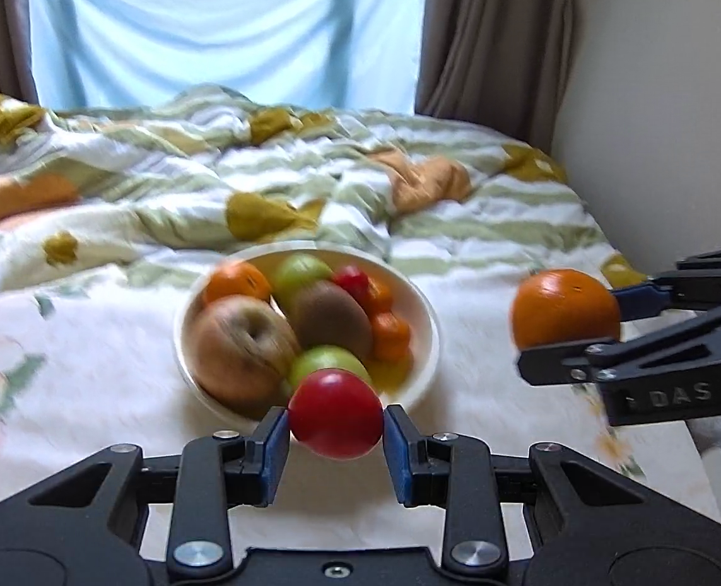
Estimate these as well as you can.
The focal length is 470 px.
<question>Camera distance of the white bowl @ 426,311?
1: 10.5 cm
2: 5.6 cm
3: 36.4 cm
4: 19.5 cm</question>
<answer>3</answer>
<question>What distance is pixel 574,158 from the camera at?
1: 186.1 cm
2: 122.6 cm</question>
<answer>2</answer>
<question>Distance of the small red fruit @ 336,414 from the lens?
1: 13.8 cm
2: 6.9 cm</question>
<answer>1</answer>
